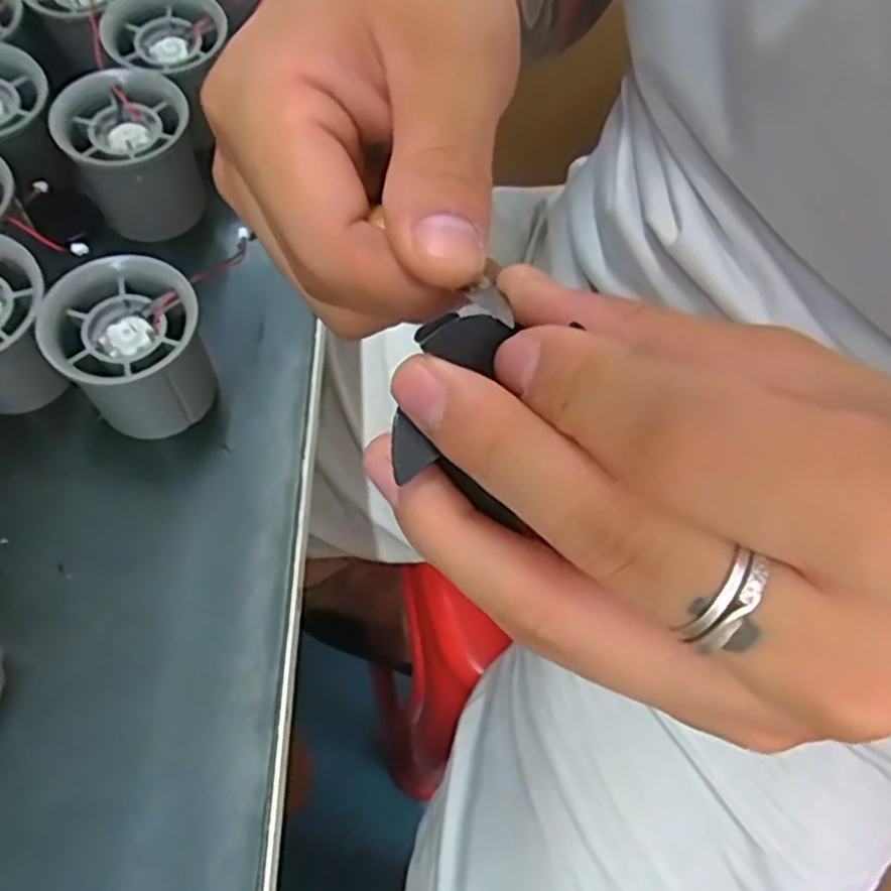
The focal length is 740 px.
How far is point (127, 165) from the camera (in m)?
0.32
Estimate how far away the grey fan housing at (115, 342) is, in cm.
29.8
